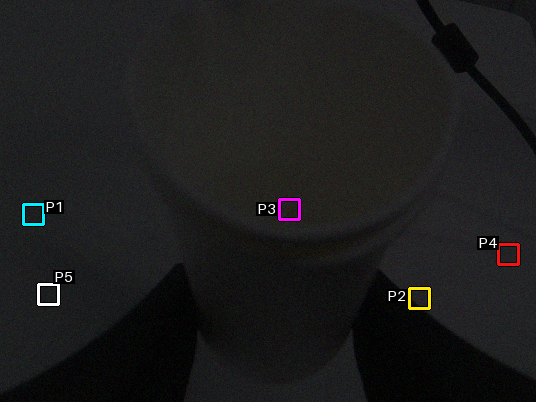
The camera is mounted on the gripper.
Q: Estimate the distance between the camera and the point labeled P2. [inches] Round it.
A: 9 inches
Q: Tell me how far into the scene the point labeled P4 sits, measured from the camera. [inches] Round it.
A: 10 inches
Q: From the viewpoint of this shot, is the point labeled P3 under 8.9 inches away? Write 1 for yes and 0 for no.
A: 1
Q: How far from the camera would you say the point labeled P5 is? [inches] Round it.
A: 9 inches
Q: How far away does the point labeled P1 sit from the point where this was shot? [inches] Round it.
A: 10 inches
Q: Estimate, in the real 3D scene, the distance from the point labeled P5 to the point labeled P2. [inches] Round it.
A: 8 inches
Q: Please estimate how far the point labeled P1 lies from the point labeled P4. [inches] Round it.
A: 12 inches
